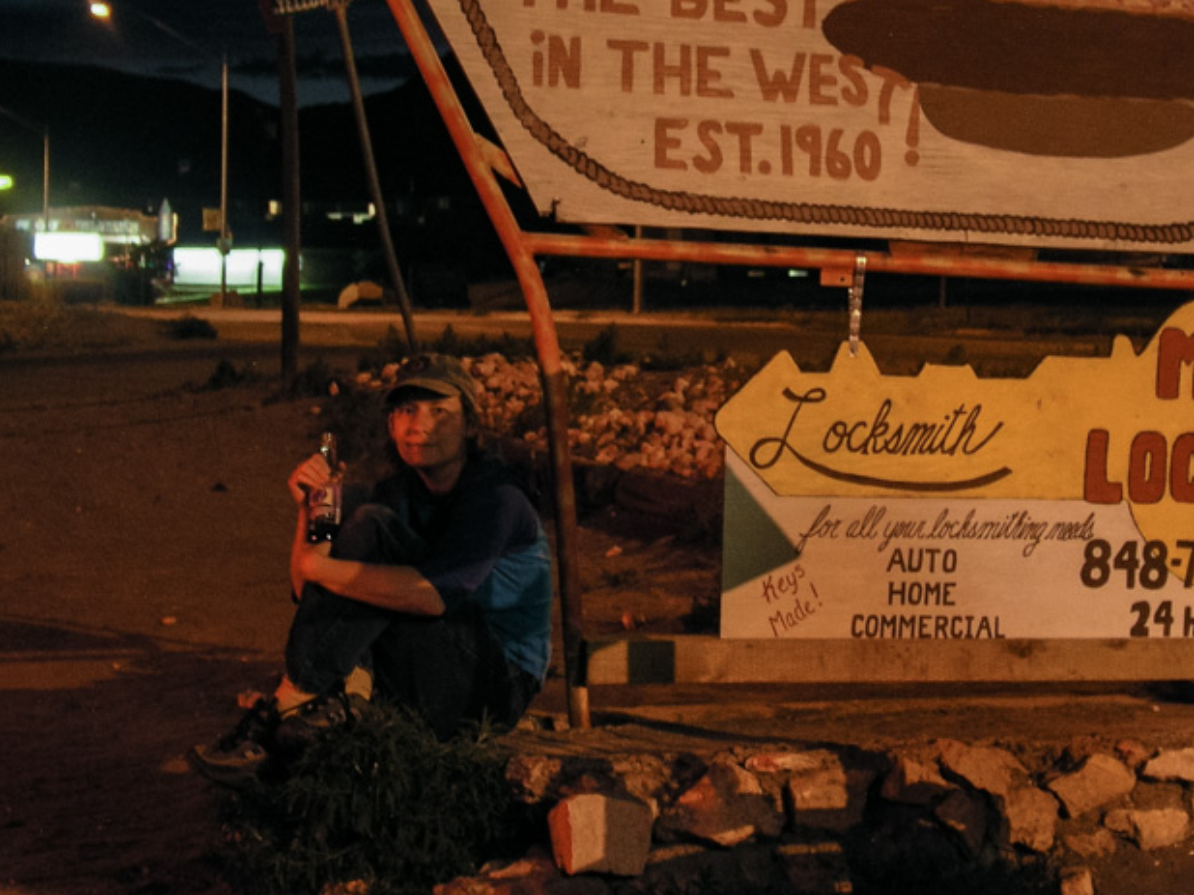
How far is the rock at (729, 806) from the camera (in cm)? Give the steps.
Endpoints: (663, 828), (733, 757)
Actual span ≈ 30.8 cm
Span in pixels = √((733 − 663)² + (828 − 757)²) = 100 px
Focal length ≈ 1550 px
Distance from the camera = focal length × actual span ÷ span in pixels = 1550 × 30.8 ÷ 100 = 477.4 cm
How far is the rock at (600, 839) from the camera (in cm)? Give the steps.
Endpoints: (549, 834), (651, 834)
Actual span ≈ 30.0 cm
Span in pixels = 651 − 549 = 102 px
Distance from the camera = focal length × actual span ÷ span in pixels = 1550 × 30.0 ÷ 102 = 455.9 cm
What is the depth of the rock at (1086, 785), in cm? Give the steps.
Endpoints: (1063, 810), (1130, 767)
Actual span ≈ 26.1 cm
Span in pixels = √((1130 − 1063)² + (810 − 767)²) = 80 px
Distance from the camera = focal length × actual span ÷ span in pixels = 1550 × 26.1 ÷ 80 = 505.7 cm
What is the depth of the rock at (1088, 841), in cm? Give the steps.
Endpoints: (1064, 847), (1115, 838)
Actual span ≈ 17.2 cm
Span in pixels = √((1115 − 1064)² + (847 − 838)²) = 52 px
Distance from the camera = focal length × actual span ÷ span in pixels = 1550 × 17.2 ÷ 52 = 512.7 cm
